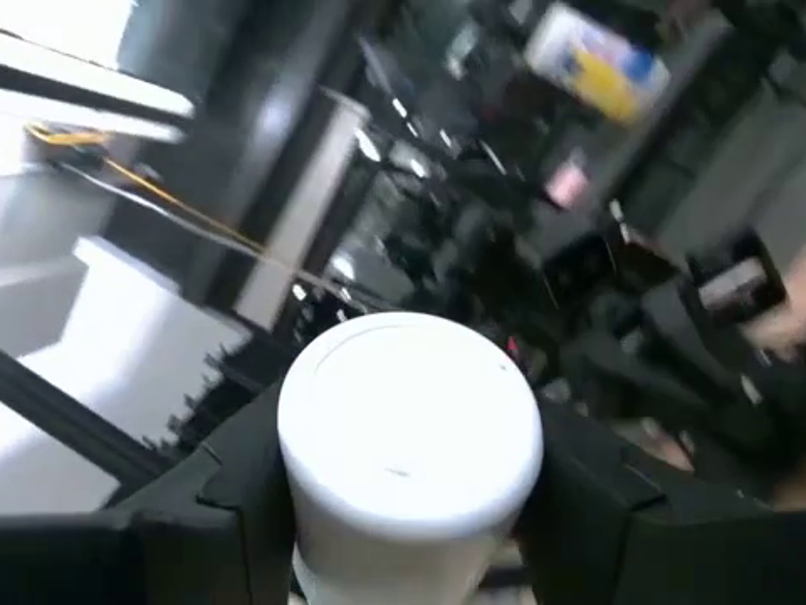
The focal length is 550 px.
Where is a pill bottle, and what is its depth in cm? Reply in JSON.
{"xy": [407, 452], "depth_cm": 7.5}
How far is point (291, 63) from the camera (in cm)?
362.3
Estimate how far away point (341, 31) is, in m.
3.581
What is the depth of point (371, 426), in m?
0.078
